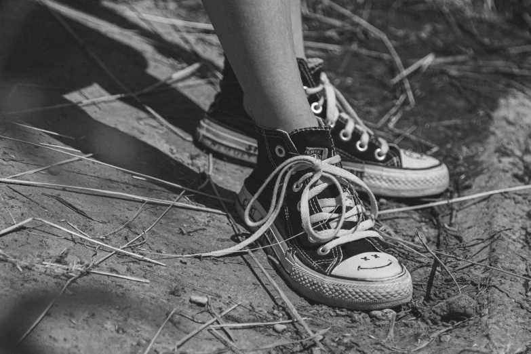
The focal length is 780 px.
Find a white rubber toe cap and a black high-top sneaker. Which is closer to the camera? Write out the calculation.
White rubber toe cap: pixel (369, 266), depth: about 66.5 cm
Black high-top sneaker: pixel (344, 135), depth: about 84.3 cm
Comparison: 66.5 < 84.3
Closer to the camera: white rubber toe cap
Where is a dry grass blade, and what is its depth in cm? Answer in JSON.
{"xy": [88, 269], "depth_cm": 63.4}
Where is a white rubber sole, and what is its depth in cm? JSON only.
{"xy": [365, 172], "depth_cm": 85.6}
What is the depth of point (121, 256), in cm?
66.3
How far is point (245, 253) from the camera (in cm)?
71.6
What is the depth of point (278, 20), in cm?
64.5
